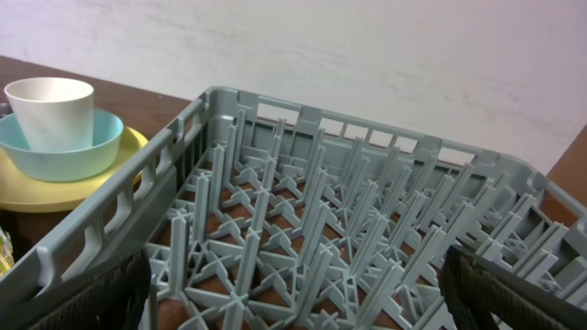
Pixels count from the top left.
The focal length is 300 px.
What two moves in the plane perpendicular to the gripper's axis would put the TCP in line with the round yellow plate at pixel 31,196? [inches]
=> It's 10.4 inches left and 3.3 inches down in the gripper's frame.
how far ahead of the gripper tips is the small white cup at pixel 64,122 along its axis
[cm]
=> About 22.8 centimeters along the axis.
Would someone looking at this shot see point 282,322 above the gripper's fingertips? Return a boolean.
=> False.
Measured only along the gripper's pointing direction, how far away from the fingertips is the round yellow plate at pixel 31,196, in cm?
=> About 18.3 centimeters.
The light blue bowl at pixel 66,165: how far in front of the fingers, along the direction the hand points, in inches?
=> 8.0 inches in the pointing direction.
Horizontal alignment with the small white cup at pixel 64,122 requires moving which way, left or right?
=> Should be left.
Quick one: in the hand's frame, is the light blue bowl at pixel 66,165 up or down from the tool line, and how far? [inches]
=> The up/down move of the end effector in its own frame that lines it up with the light blue bowl at pixel 66,165 is 2.3 inches down.
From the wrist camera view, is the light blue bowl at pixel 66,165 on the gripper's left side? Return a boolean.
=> true
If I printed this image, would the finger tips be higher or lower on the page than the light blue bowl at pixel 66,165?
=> In the image, the finger tips appear lower than the light blue bowl at pixel 66,165.
